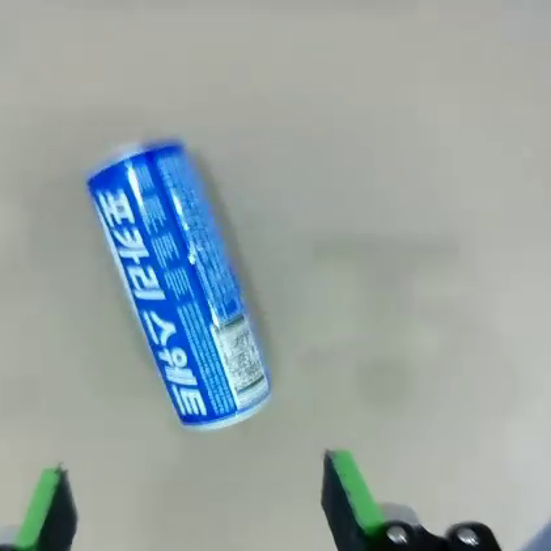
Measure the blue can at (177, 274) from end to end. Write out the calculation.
Real span ≈ 13.2 cm
Edges: (131, 149), (232, 422)
Span in pixels = √((232 - 131)² + (422 - 149)²) = 291 px
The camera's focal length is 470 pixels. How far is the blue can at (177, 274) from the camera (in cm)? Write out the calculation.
Depth = focal length × real span / span in pixels = 470 × 13.2 / 291 = 21.3 cm
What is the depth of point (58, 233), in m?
0.26
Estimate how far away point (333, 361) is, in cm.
25.8
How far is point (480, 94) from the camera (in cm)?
21.5
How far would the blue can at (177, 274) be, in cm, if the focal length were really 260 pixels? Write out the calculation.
Depth = focal length × real span / span in pixels = 260 × 13.2 / 291 = 11.8 cm
